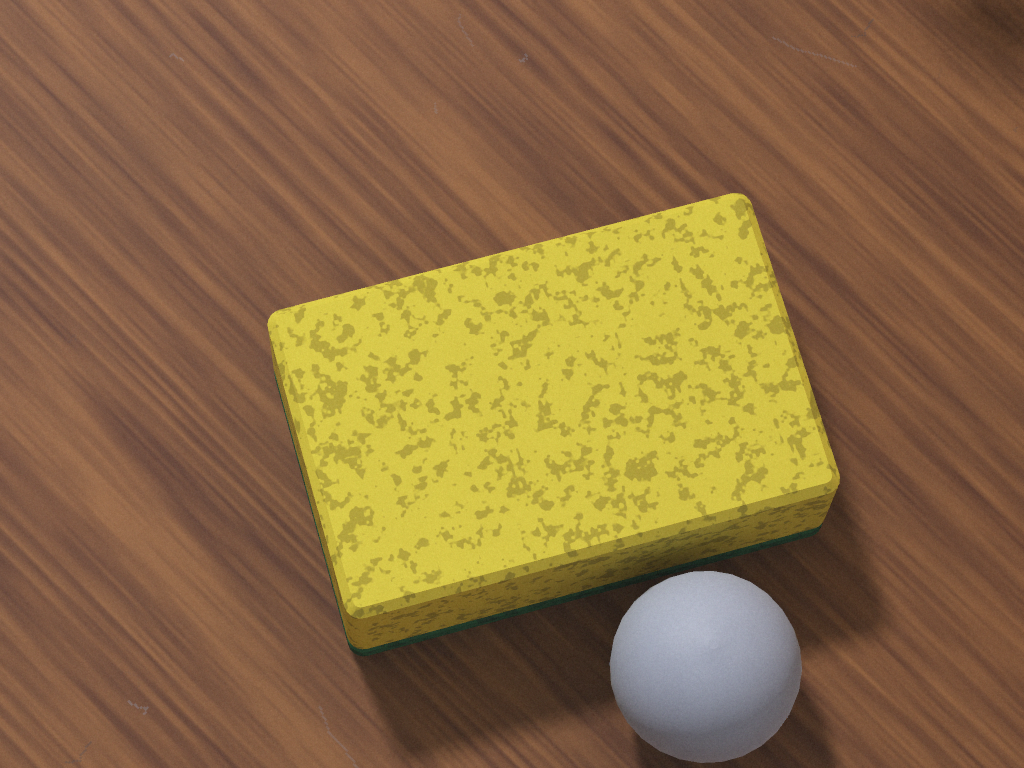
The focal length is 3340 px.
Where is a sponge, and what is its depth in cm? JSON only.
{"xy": [551, 423], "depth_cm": 74.4}
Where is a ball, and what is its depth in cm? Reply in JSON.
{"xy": [705, 666], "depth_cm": 72.4}
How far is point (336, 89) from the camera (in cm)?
80.9
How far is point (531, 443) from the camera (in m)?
0.74
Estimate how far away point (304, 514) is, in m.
0.78
